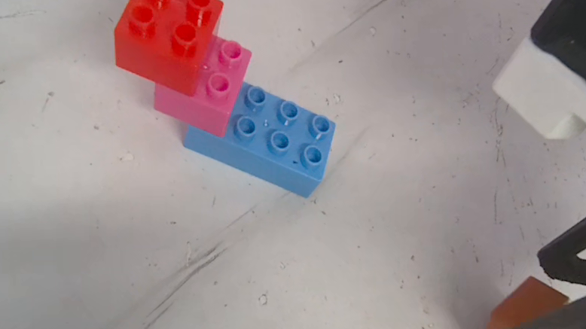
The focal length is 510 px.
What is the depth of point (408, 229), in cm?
25.7
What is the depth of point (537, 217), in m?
0.29
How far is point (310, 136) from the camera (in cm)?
23.4
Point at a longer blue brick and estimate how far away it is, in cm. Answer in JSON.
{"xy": [275, 142], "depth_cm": 22.7}
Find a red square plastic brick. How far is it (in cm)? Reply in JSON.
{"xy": [169, 17], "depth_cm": 18.7}
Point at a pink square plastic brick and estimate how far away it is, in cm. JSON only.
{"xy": [204, 108], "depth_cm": 20.4}
